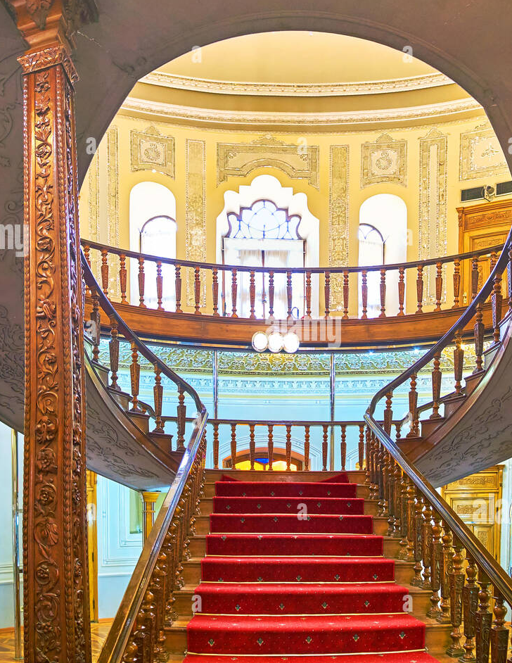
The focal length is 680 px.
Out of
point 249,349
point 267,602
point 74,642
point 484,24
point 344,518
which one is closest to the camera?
point 74,642

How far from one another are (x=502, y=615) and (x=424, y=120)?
911 cm

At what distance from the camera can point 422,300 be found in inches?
340

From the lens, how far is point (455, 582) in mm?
3960

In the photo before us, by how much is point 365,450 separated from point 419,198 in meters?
5.40

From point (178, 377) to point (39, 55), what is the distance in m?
3.83

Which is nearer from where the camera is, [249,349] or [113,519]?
[249,349]

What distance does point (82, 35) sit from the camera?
11.2ft

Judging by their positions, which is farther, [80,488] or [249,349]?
[249,349]

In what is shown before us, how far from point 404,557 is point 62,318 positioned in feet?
10.2

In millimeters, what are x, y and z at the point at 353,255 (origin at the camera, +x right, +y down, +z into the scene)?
(1571, -1212, 10961)

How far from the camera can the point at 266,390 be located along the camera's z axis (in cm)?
913

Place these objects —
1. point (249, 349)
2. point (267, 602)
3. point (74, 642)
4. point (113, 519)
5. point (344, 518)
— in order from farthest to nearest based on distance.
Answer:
point (113, 519) → point (249, 349) → point (344, 518) → point (267, 602) → point (74, 642)

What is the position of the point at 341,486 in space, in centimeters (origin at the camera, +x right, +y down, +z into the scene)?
(73, 132, 573)

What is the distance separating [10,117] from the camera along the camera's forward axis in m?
3.66

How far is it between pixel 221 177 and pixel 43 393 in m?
8.94

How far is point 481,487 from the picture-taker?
33.7 feet

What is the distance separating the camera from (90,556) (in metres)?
10.0

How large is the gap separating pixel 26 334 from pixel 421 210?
902 centimetres

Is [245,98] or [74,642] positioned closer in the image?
[74,642]

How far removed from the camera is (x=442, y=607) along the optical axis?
411 cm

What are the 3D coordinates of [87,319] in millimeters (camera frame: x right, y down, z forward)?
(-1578, -111, 6571)

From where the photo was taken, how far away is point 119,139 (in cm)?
1093
